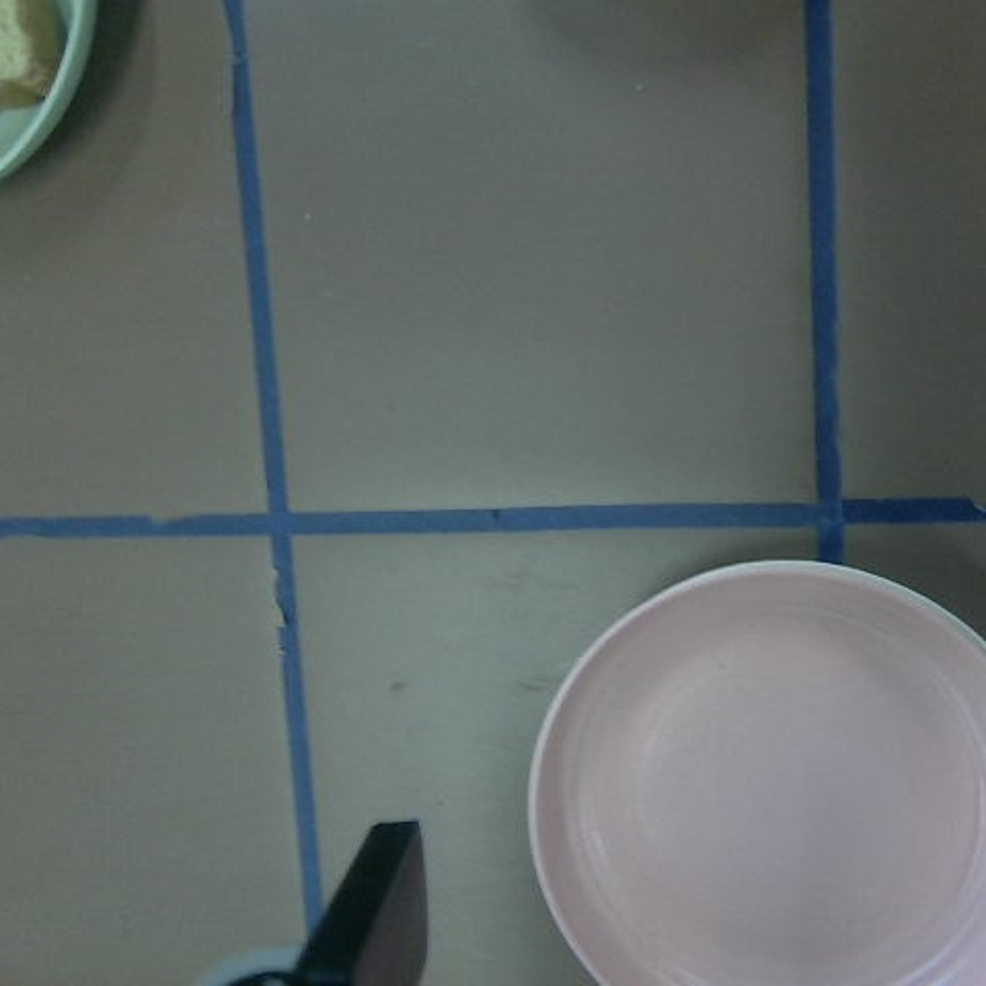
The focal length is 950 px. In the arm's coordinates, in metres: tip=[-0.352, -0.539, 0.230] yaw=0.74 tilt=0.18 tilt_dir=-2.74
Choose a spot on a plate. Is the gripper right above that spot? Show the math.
Plate: at (785, 761)
Where the gripper would land: (765, 609)
Gap right in the image ~ 0.007 m
Gap up in the image ~ -0.066 m
Image right, in the arm's axes = (cos(yaw), sin(yaw)) = (cos(0.74), sin(0.74)) = (0.738, 0.674)
Image up, in the arm's axes = (-sin(yaw), cos(yaw)) = (-0.674, 0.738)
Move = gap right * image right + gap up * image up = 0.007 * (0.738, 0.674) + (-0.066) * (-0.674, 0.738) = (0.050, -0.044) m
Goal = tip + move = (-0.352, -0.539) + (0.050, -0.044) = (-0.302, -0.583) m
Distance to move = sqrt(0.050**2 + (-0.044)**2) = 0.067 m
Lined up (within 0.02 m)? 0.067 >= 0.02, so no
